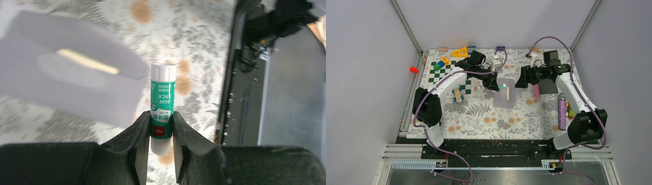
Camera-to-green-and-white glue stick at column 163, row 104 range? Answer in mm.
126 millimeters
